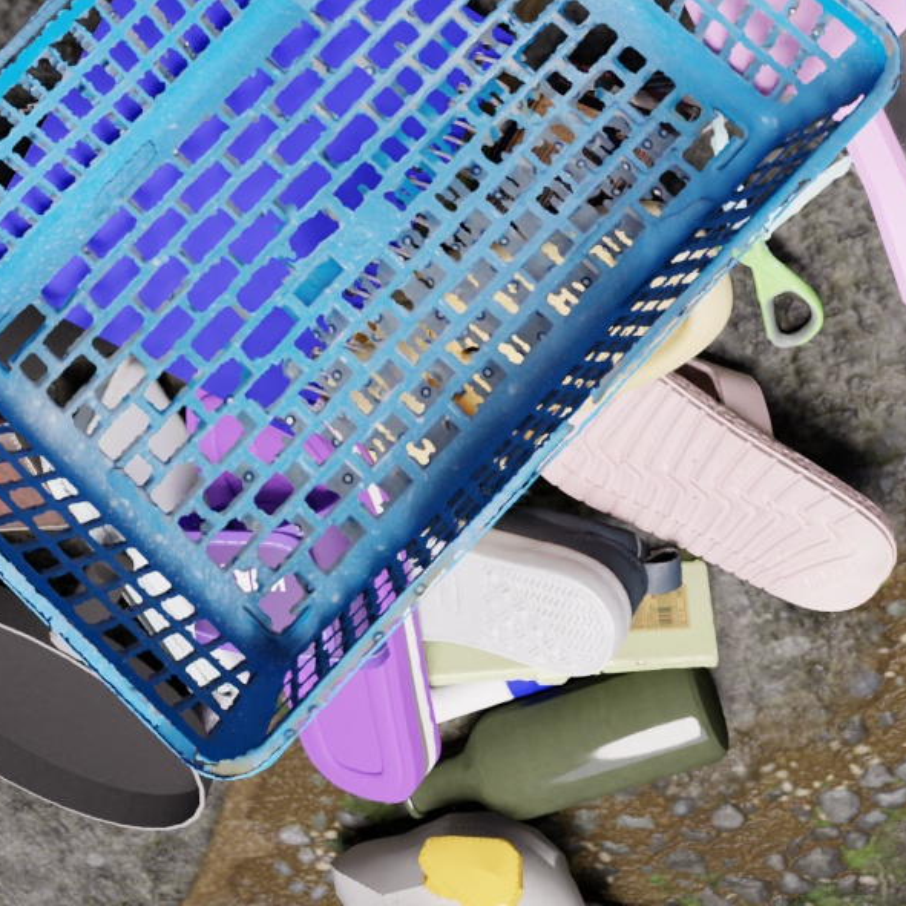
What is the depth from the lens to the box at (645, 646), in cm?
83.3
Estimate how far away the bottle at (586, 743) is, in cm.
88.3
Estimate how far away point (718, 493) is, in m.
0.72
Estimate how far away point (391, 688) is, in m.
0.69
